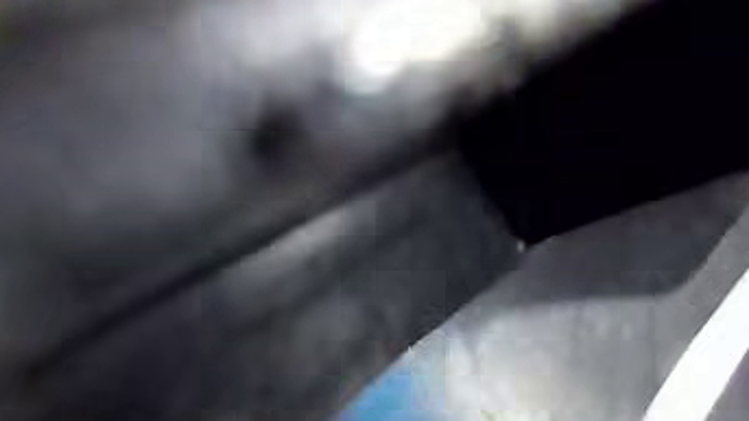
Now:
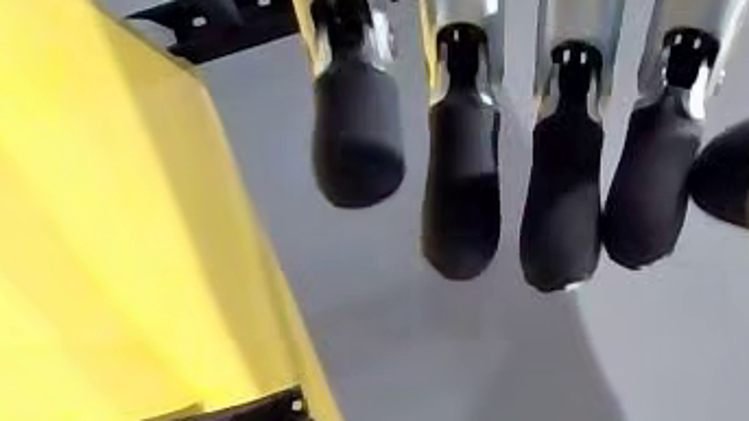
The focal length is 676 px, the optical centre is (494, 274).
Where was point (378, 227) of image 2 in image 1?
hidden
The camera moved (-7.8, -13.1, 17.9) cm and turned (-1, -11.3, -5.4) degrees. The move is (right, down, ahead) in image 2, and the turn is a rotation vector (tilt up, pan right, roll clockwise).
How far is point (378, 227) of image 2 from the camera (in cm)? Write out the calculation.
Same point in image 1: hidden, so can't triangulate
Depth by eye ≈ 87.7 cm
